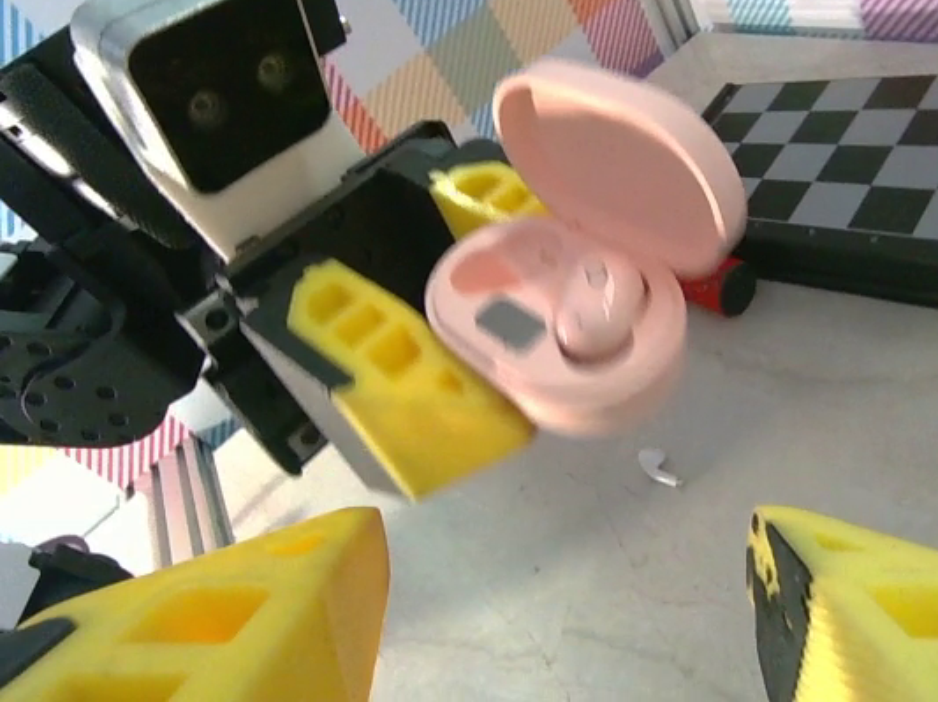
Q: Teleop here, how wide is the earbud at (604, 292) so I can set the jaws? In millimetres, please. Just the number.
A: 15
